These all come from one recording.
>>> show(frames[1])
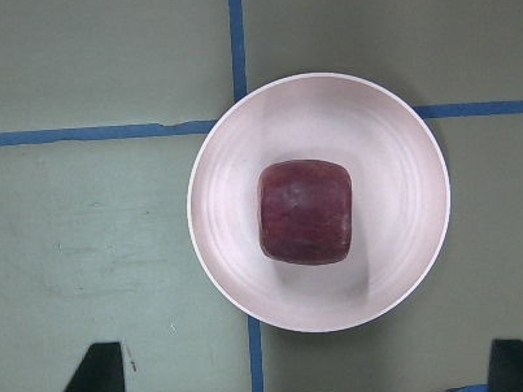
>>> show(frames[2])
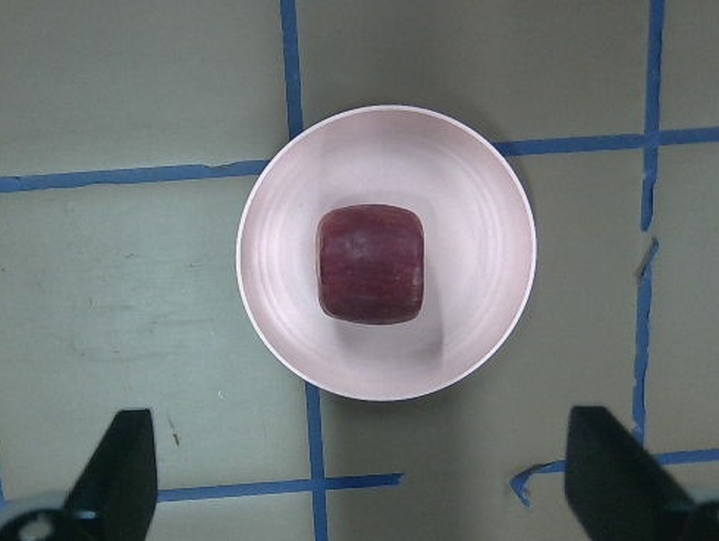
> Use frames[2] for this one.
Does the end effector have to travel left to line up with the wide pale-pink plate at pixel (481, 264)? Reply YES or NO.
NO.
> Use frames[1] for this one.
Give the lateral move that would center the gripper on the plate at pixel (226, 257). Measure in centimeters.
Left 4.5 cm.
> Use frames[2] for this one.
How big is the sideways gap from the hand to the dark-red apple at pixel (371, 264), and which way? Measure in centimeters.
Right 1.9 cm.
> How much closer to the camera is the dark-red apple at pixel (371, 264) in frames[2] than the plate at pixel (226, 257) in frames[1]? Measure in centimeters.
7.7 cm.
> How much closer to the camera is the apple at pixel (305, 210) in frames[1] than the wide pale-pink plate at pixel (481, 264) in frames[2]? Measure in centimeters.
7.1 cm.
